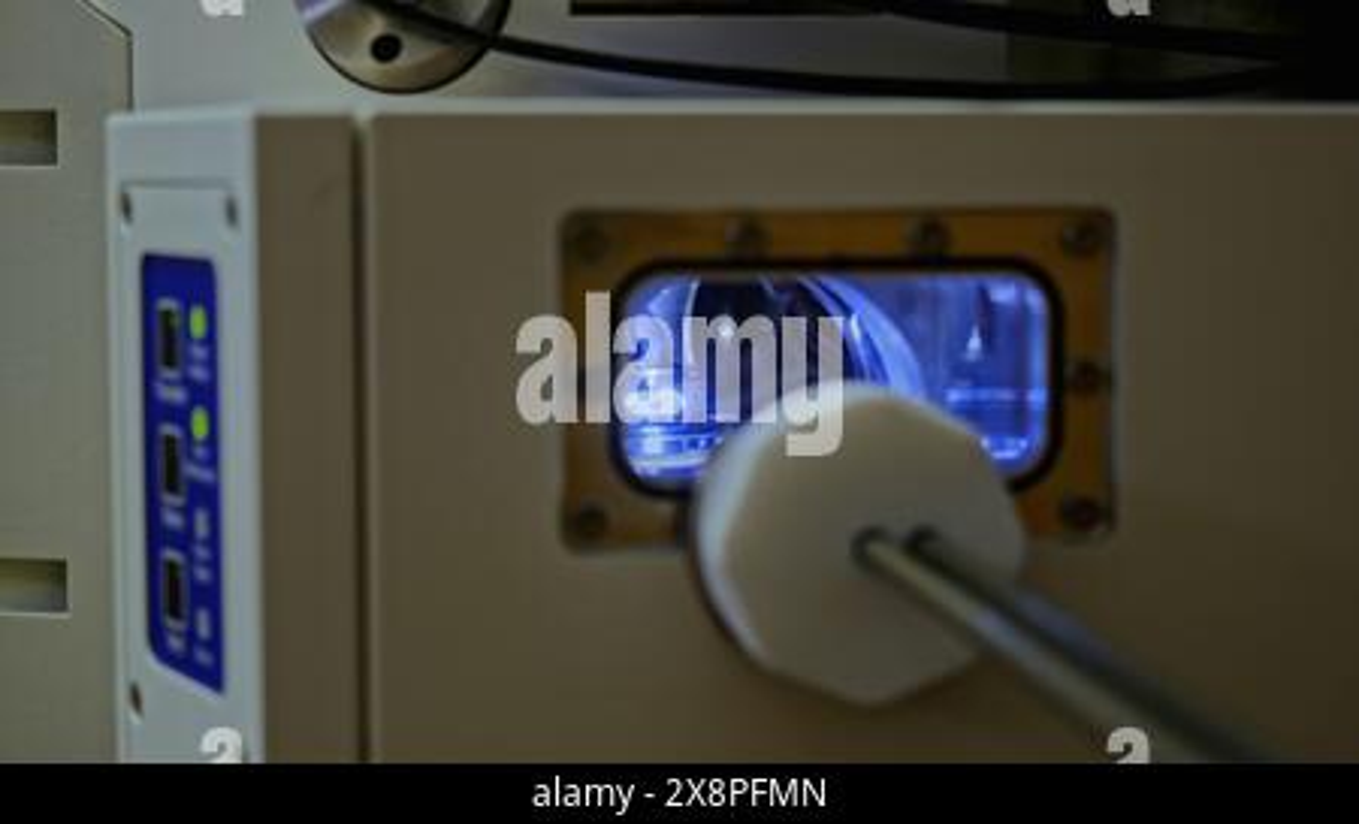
grip width for the white cylindrical knob: 0.076 metres
closest between the illuminated panel label and the metal rod at (1046, 647): The metal rod
true length of the illuminated panel label: 0.107 metres
